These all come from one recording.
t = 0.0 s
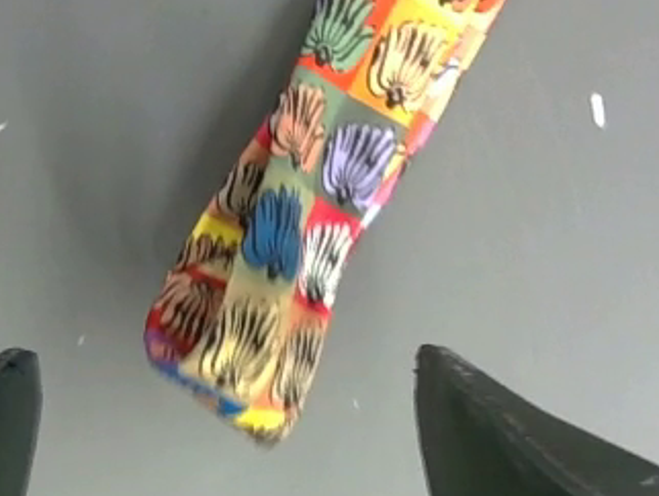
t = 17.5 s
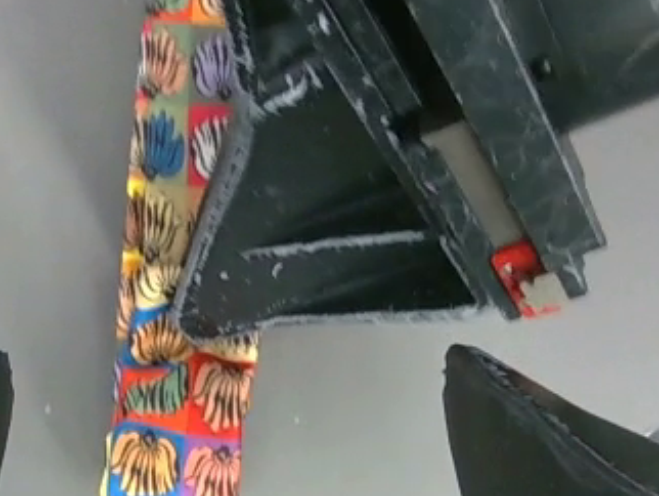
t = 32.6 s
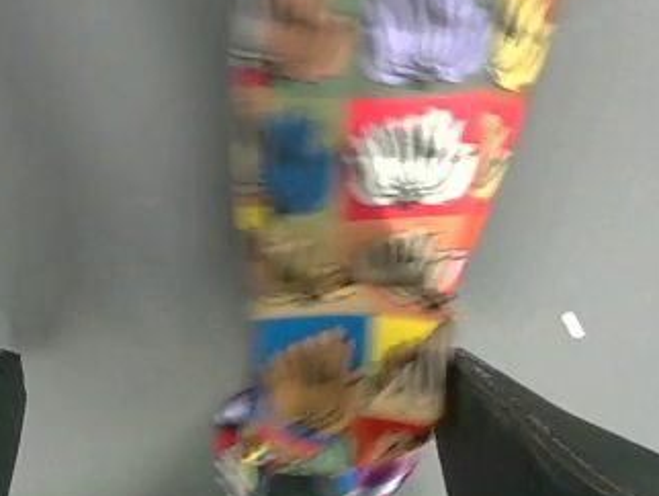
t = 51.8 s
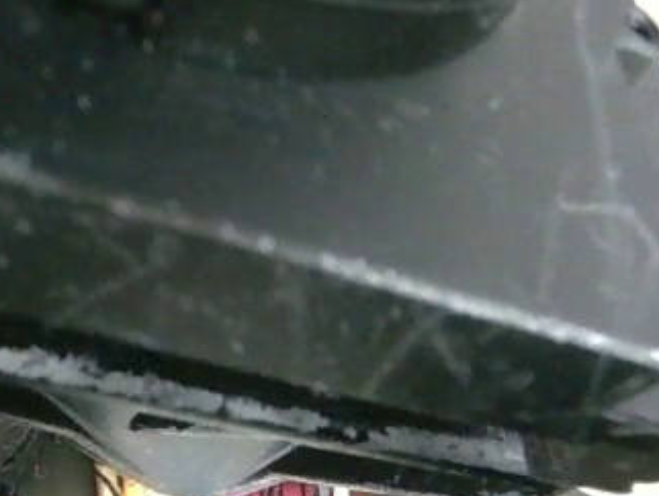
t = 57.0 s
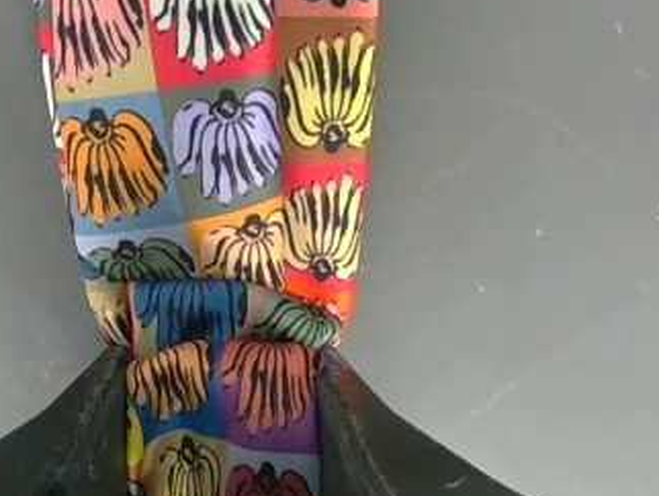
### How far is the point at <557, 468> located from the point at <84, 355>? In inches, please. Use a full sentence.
As the crow flies, the point at <557, 468> to the point at <84, 355> is 3.7 inches.

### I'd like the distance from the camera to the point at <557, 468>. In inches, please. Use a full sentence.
The depth of the point at <557, 468> is 6.4 inches.

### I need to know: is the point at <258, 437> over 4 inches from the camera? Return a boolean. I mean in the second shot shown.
True

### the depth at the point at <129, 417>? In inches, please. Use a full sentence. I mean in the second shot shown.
From where the picture was taken, the point at <129, 417> is about 8.2 inches away.

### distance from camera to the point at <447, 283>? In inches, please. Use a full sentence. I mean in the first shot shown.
The camera is separated from the point at <447, 283> by 8.2 inches.

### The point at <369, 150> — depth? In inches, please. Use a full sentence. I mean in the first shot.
The camera is separated from the point at <369, 150> by 6.9 inches.

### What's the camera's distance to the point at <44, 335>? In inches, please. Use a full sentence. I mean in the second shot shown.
Along the camera's viewing axis, the point at <44, 335> is 8.7 inches out.

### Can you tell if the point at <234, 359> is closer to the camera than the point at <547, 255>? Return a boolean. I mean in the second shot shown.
False

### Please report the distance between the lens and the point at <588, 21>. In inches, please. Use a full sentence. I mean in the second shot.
The estimated depth of the point at <588, 21> from the camera is 4.9 inches.

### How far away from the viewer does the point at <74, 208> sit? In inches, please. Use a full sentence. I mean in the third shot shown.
The depth of the point at <74, 208> is 5.3 inches.

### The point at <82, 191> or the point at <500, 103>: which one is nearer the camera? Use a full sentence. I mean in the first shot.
The point at <82, 191> and the point at <500, 103> differ in depth, and the closer of them is the point at <82, 191>.

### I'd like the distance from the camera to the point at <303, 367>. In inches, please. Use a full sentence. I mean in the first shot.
The point at <303, 367> has a depth from the camera of 6.8 inches.

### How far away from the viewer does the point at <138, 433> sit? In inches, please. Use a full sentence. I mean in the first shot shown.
The z-distance from the camera to the point at <138, 433> is 7.6 inches.

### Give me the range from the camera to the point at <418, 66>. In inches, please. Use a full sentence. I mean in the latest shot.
The camera is separated from the point at <418, 66> by 5.3 inches.

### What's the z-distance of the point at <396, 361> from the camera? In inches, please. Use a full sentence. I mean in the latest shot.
The point at <396, 361> is at a depth of 6.0 inches.

